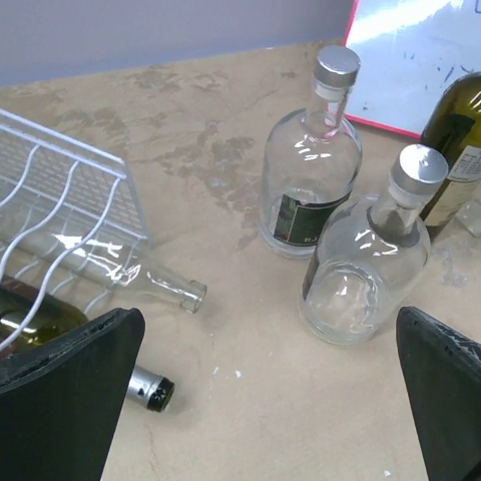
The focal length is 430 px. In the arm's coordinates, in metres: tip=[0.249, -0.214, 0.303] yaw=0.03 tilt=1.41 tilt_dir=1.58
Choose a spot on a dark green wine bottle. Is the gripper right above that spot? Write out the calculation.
Dark green wine bottle: at (475, 119)
Going straight down, the gripper lands at: (238, 446)
Gap right in the picture: about 0.177 m
Gap up in the picture: about 0.225 m
Picture right, in the arm's axes = (cos(yaw), sin(yaw)) = (cos(0.03), sin(0.03)) = (1.000, 0.030)
Picture up, in the arm's axes = (-sin(yaw), cos(yaw)) = (-0.030, 1.000)
Move = gap right * picture right + gap up * picture up = 0.177 * (1.000, 0.030) + 0.225 * (-0.030, 1.000) = (0.170, 0.230) m
Goal = tip + move = (0.249, -0.214) + (0.170, 0.230) = (0.419, 0.016) m
Distance to move = sqrt(0.170^2 + 0.230^2) = 0.286 m
Lined up (within 0.02 m)? 0.286 >= 0.02, so no
